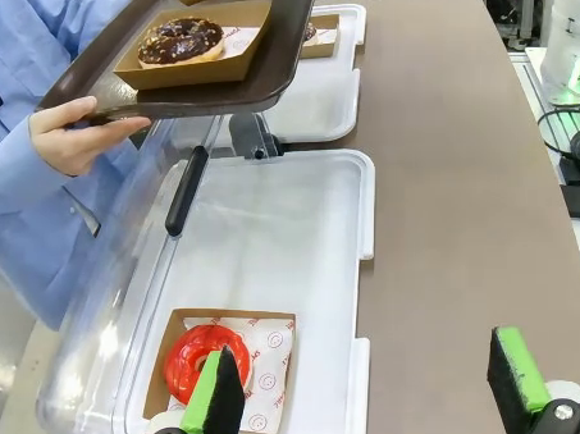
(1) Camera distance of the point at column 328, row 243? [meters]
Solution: Looks like 0.550 meters.
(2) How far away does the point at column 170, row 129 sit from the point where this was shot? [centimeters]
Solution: Close to 72.8 centimeters.
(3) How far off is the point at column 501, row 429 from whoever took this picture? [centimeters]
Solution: Maybe 38.6 centimeters.
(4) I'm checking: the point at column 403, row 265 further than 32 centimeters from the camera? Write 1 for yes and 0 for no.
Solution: 1
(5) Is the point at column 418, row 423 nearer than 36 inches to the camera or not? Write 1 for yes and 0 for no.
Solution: 1
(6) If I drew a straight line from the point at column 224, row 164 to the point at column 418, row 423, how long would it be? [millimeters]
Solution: Looks like 429 millimeters.
